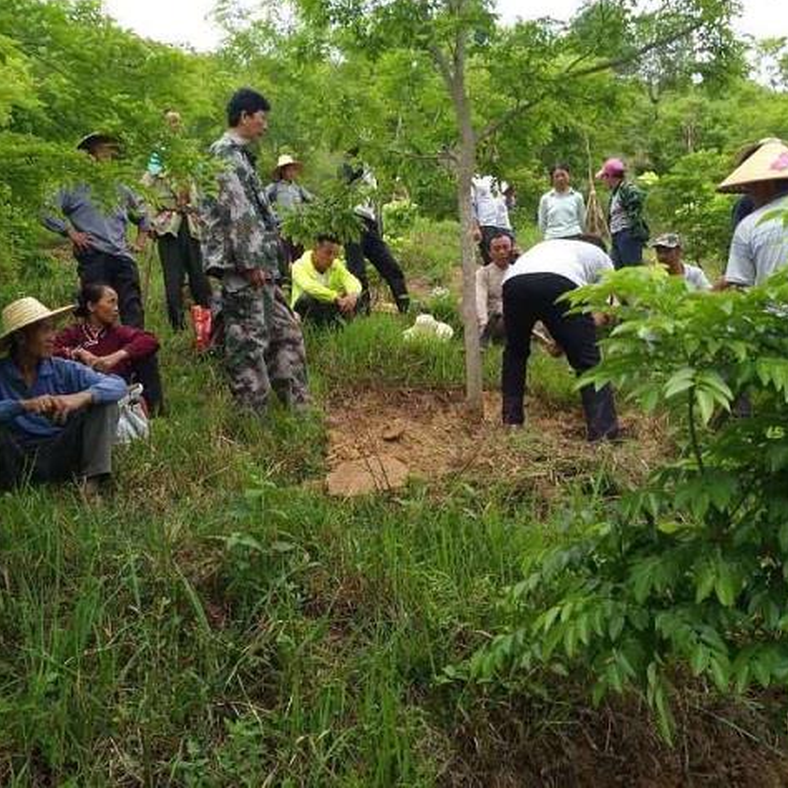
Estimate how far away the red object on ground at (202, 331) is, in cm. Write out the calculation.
Edge pixels: (201, 305), (201, 351)
Real size ≈ 34.3 cm
Size in the image = 351 - 305 = 46 px
Focal length ≈ 860 px
Distance from the camera = focal length × real size / size in the image = 860 × 34.3 / 46 = 641.3 cm
